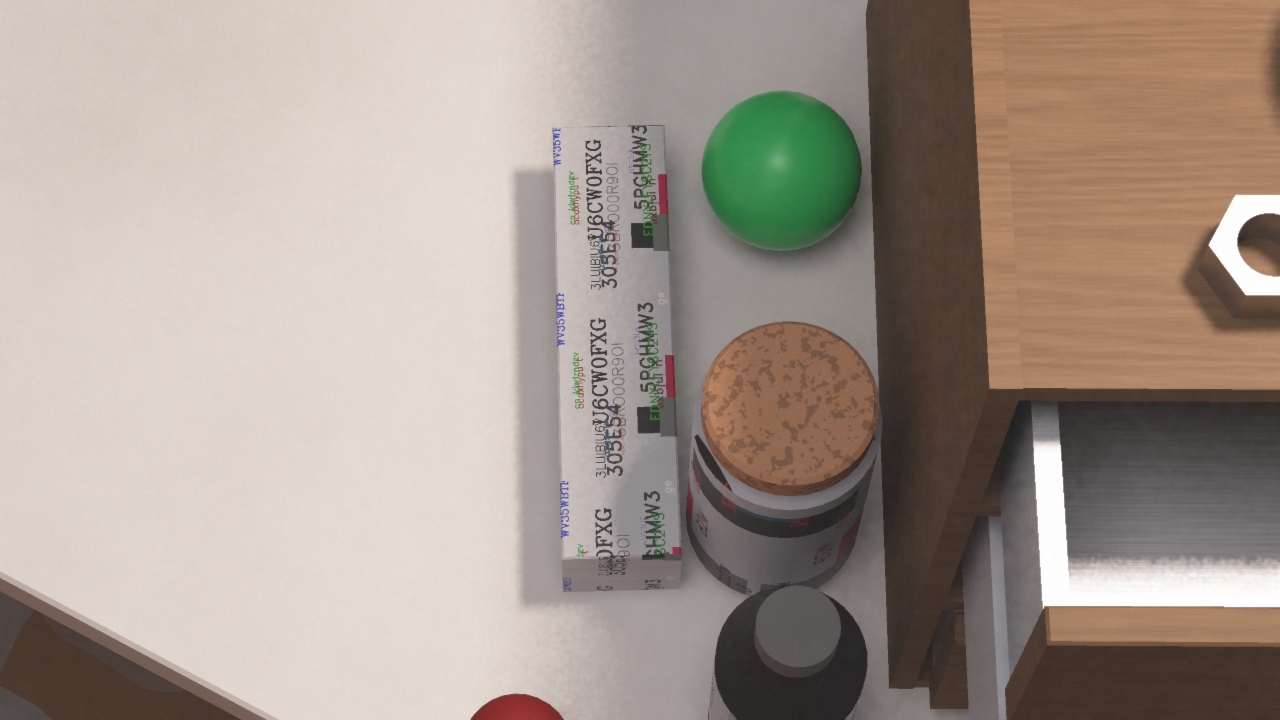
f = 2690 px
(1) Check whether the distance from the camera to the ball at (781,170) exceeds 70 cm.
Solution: Yes
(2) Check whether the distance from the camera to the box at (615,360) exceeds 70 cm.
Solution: Yes
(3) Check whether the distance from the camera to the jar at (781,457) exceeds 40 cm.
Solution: Yes
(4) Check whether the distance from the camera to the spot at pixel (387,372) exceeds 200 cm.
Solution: No
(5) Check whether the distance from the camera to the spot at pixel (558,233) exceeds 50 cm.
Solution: Yes
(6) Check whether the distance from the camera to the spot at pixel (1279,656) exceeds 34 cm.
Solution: Yes
